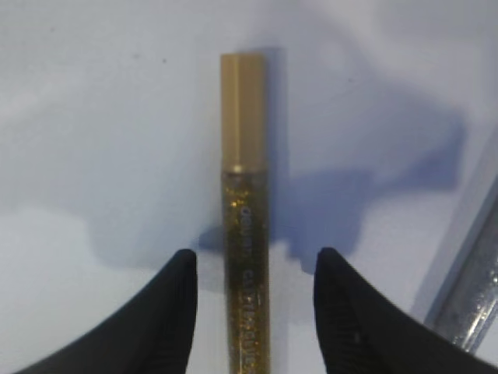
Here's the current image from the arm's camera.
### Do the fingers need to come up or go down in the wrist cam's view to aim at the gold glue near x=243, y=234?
up

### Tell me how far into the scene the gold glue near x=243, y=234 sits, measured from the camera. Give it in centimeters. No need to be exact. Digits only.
12

